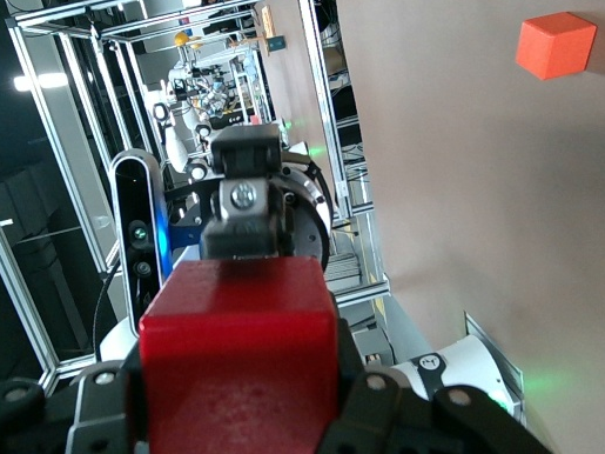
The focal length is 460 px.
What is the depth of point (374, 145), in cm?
133.3
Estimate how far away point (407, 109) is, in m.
1.009
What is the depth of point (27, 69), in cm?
195.1
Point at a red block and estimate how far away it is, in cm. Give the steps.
Position in the image: (240, 345)
Endpoints: (141, 358), (336, 354)
Apparent size = √((336 - 141)² + (358 - 354)²) = 195 px
Physical size ≈ 5.1 cm
Distance from the camera = focal length × physical size / apparent size = 460 × 5.1 / 195 = 12.0 cm
